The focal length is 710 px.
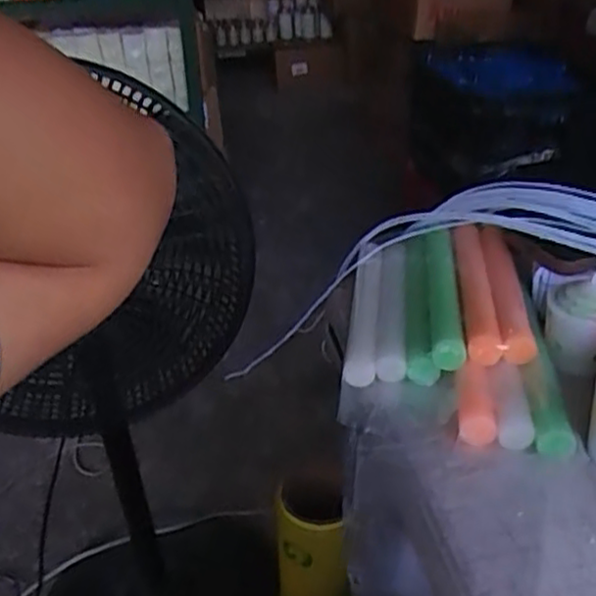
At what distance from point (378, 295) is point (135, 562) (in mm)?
901

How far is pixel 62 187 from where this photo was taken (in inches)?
9.27

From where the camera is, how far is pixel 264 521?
132.8 centimetres

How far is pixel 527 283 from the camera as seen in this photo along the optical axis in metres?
0.583

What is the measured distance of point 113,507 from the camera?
58.30 inches

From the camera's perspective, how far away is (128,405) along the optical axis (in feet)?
2.952

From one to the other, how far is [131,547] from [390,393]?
0.932 m

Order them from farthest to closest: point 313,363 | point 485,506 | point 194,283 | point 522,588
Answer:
point 313,363 → point 194,283 → point 485,506 → point 522,588

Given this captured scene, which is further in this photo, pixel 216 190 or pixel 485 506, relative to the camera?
pixel 216 190

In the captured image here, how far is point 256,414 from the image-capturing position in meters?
1.659

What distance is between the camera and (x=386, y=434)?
456 mm

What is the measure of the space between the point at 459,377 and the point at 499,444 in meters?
0.059

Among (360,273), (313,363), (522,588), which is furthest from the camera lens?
(313,363)

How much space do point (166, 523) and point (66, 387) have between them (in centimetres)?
50.2

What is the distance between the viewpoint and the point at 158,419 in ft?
5.461

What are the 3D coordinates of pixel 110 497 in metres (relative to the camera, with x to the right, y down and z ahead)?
(-0.393, 0.418, 1.468)

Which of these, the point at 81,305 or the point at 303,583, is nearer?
the point at 81,305

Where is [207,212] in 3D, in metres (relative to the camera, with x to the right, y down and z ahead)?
(-0.099, -0.093, 0.772)

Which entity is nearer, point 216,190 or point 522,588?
point 522,588

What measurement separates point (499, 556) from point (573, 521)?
0.050 m

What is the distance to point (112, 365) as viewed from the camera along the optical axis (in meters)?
0.855

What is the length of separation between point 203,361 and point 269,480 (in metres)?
0.656

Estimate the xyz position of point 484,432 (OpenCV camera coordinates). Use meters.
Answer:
(0.118, 0.086, 0.446)
